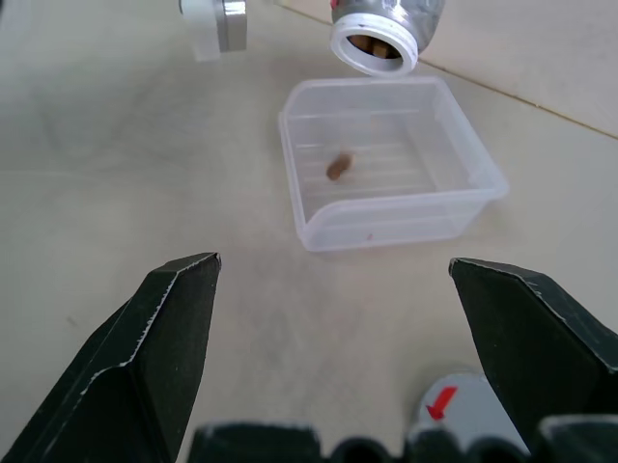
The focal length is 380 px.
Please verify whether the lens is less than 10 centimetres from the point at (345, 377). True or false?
False
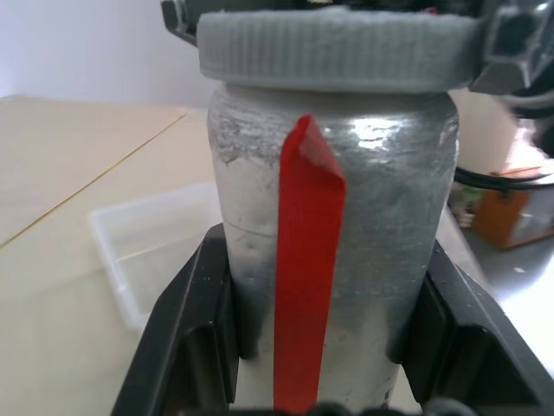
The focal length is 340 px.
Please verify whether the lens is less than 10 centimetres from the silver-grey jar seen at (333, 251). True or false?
True
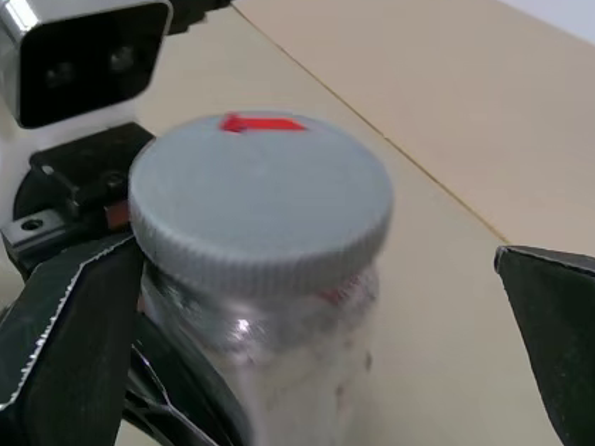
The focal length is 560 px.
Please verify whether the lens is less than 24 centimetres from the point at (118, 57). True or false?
True
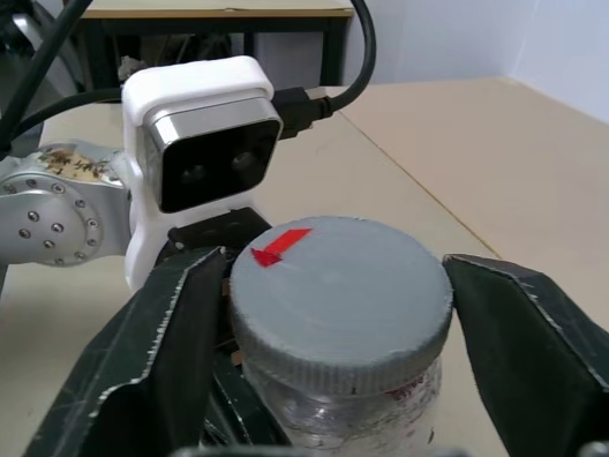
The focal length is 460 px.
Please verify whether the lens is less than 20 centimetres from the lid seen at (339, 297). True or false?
True
